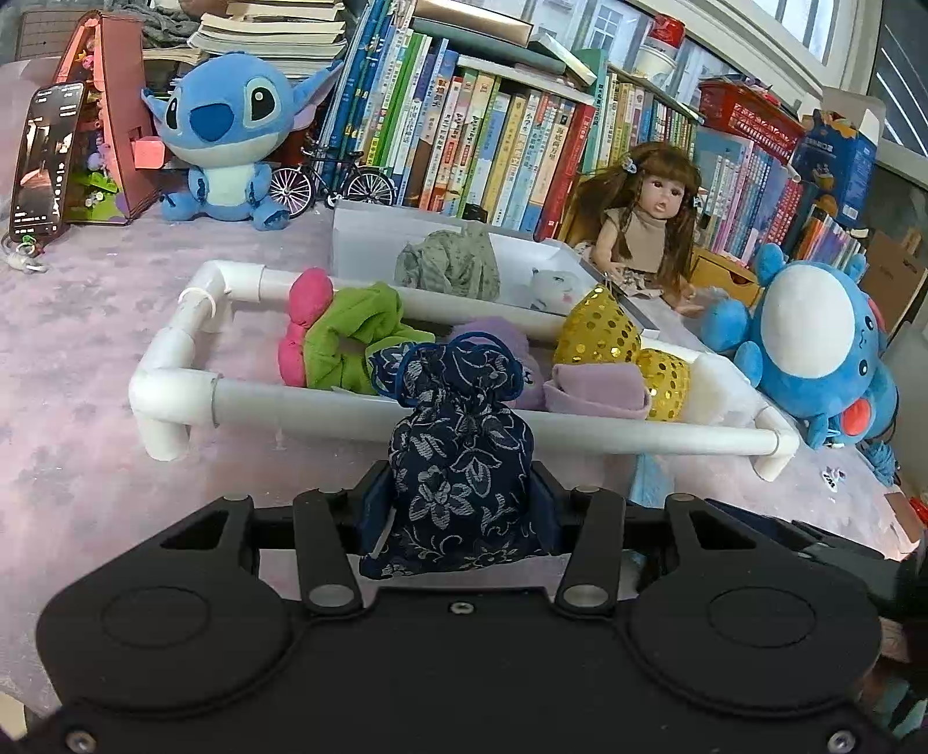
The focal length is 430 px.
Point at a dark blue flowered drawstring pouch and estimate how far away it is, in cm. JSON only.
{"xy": [461, 459], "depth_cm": 13.3}
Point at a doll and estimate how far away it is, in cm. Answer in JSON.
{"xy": [647, 227], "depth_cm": 52.5}
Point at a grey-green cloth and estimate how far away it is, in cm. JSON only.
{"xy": [447, 264], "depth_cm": 33.6}
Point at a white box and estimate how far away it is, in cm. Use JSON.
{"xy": [372, 232], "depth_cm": 46.1}
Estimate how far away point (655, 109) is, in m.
0.564
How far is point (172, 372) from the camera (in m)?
0.157
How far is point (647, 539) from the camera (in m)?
0.089
